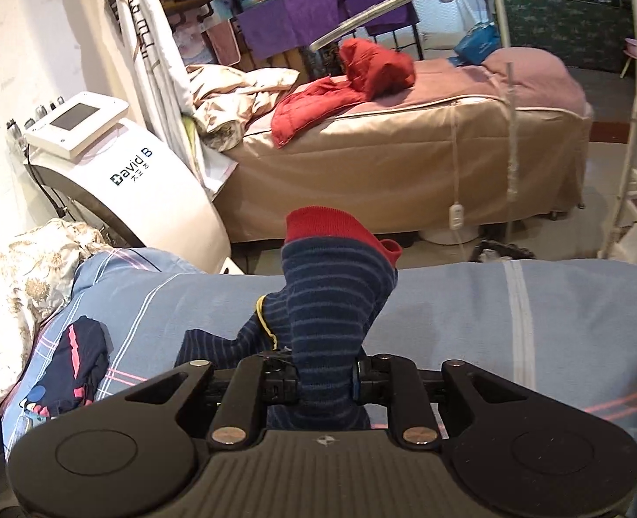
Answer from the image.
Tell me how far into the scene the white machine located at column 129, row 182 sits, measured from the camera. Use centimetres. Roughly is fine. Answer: approximately 84 cm
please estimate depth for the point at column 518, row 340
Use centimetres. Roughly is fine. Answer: approximately 29 cm
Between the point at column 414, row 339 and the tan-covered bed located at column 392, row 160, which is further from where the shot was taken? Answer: the tan-covered bed located at column 392, row 160
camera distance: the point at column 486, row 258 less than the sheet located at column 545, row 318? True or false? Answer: false
